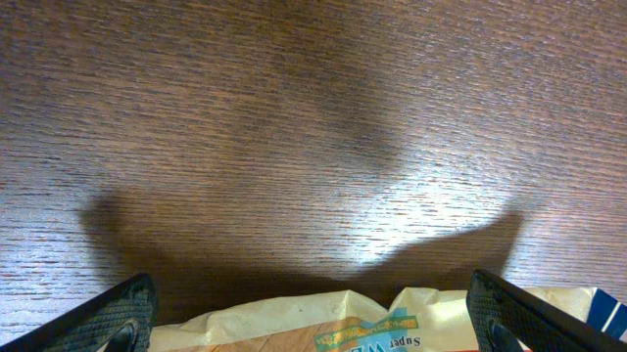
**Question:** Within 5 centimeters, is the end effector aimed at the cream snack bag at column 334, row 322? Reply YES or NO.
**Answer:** YES

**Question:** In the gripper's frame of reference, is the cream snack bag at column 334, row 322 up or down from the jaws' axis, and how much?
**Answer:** down: 2.5 centimeters

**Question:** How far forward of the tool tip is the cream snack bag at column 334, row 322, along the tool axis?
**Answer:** 0.9 centimeters

